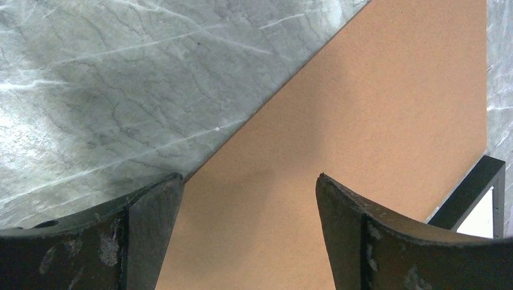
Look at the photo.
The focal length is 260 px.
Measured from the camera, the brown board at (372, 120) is 21.6 cm away.
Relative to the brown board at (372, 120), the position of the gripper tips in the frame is lower.
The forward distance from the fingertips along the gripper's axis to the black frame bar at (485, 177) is 11.5 cm.
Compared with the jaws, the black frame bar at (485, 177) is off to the right.
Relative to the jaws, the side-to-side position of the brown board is 10.3 cm right.
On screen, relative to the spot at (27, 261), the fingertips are higher.
